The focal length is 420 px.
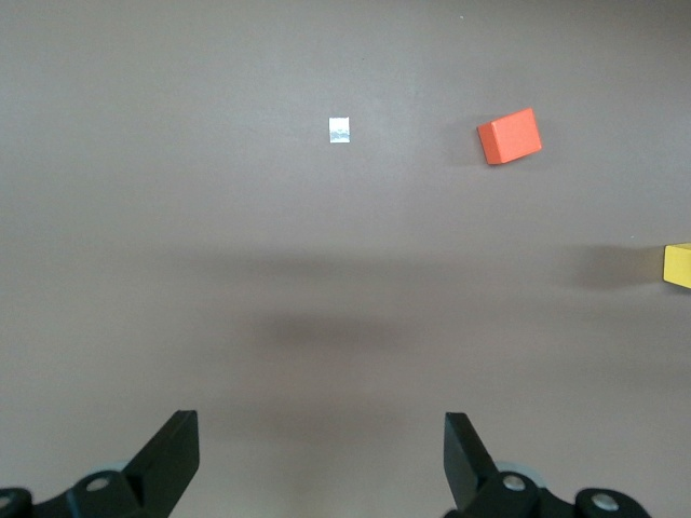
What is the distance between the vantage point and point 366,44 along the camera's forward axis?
0.50 m

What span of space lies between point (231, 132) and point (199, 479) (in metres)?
0.49

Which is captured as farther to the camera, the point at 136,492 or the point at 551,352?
the point at 551,352

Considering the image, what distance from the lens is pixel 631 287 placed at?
56.7cm

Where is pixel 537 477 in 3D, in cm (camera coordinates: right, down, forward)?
(28.0, 31.8, 61.6)

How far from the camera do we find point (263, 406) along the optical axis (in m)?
0.58

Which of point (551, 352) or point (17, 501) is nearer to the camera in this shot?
point (17, 501)

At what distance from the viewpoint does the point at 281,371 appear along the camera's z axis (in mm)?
572

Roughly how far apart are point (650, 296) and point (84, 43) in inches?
31.09

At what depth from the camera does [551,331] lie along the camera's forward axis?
0.57 meters

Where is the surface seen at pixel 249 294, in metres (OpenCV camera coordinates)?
(-0.130, 0.040, 0.550)

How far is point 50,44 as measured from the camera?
0.48 metres

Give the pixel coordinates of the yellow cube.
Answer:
(678, 264)

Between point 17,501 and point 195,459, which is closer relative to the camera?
point 17,501

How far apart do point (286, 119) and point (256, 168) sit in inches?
2.80

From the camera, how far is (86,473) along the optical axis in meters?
0.59

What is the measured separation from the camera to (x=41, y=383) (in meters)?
0.56

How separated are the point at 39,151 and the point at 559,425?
0.79m
